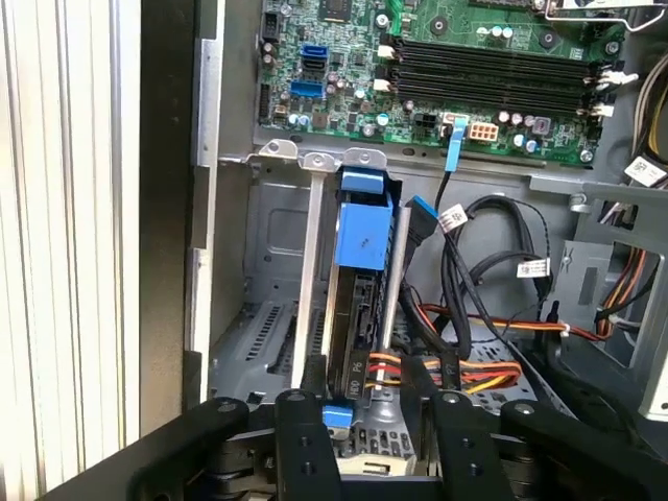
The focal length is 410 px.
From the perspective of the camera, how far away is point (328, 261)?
184 mm

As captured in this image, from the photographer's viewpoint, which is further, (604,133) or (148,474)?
(604,133)

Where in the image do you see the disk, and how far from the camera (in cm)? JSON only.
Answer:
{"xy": [361, 262], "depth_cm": 17.4}

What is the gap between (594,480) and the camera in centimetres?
8.7

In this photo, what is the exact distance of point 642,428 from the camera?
0.208 m

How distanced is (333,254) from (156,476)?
118 mm

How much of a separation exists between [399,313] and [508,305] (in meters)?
0.090

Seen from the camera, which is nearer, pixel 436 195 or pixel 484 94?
pixel 484 94

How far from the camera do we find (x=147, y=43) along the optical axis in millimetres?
142

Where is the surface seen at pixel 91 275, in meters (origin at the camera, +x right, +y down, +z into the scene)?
(-0.208, 0.017, 0.349)

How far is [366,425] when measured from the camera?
208mm

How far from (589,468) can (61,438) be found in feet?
1.492

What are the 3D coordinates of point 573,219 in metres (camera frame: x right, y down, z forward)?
(0.186, -0.028, 0.319)

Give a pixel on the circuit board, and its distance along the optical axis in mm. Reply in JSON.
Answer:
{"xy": [491, 64], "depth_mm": 281}

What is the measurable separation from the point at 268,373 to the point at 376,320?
0.075 m

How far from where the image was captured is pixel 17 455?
39.6 centimetres

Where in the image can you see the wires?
[469,370]

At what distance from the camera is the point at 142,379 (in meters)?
0.173

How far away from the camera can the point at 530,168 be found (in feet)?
1.017
